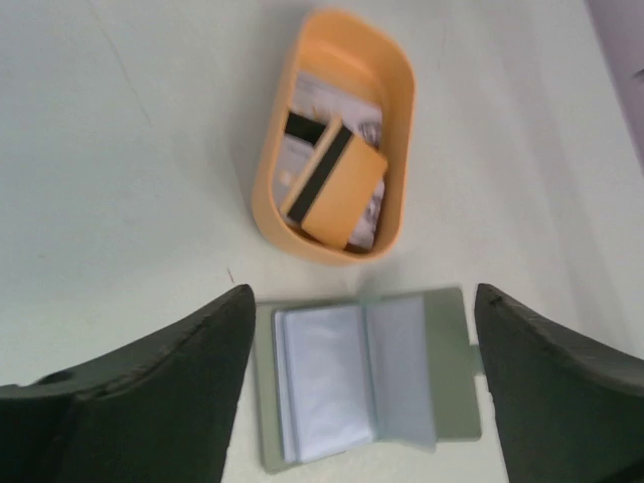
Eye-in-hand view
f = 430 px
For alignment with the orange tray seen at (343, 50), would you move the gripper left or right?
Options: left | right
Answer:
left
How far away along the pointing direction is the orange tray seen at (343, 50) from the gripper fingertips?
Options: 8.8 centimetres | 27.3 centimetres | 48.1 centimetres | 15.5 centimetres
Answer:
27.3 centimetres
